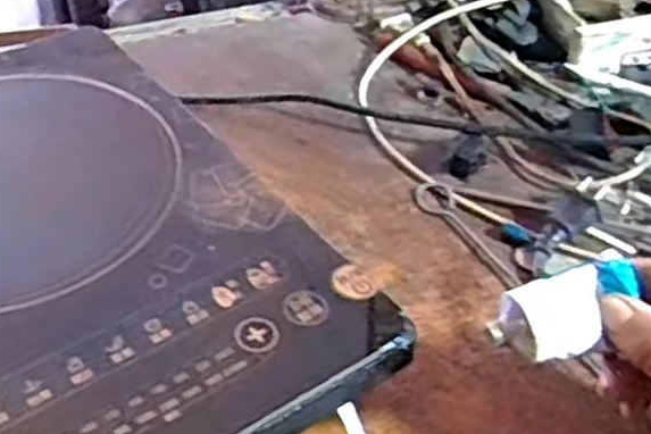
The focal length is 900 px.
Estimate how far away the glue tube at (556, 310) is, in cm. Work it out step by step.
Endpoints: (492, 339), (643, 286)
True size ≈ 7.1 cm
Size in pixels = √((643 - 492)² + (339 - 286)²) = 160 px
Distance from the camera = focal length · true size / size in pixels = 900 · 7.1 / 160 = 39.9 cm
